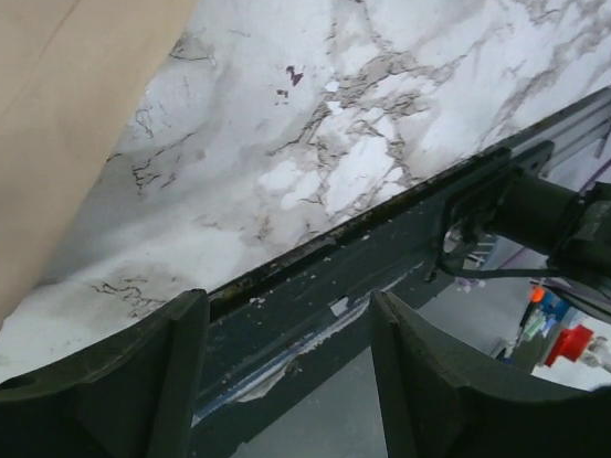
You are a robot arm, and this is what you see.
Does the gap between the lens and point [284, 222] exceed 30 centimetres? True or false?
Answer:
False.
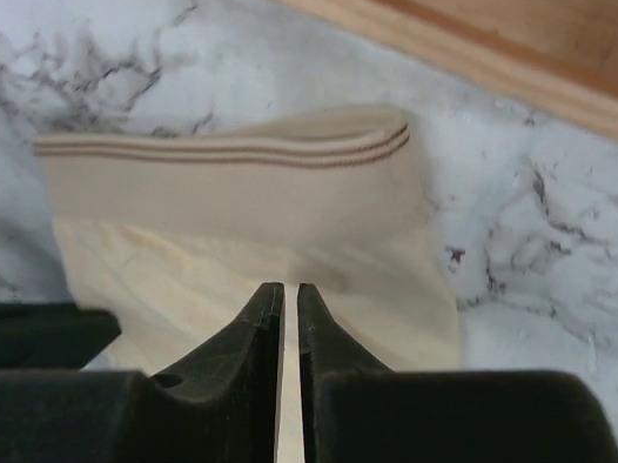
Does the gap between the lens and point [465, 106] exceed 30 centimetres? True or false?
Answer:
False.
